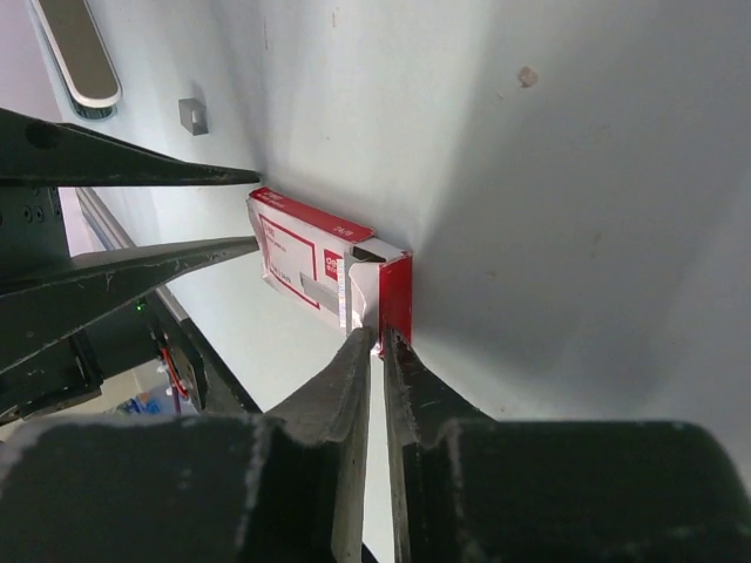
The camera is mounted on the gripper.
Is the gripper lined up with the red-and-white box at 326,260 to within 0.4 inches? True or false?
false
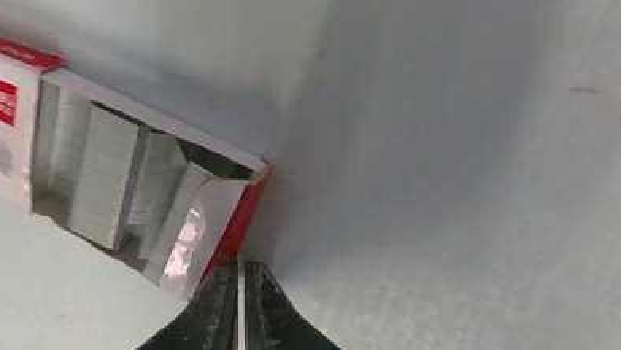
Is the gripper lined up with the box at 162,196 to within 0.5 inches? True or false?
false
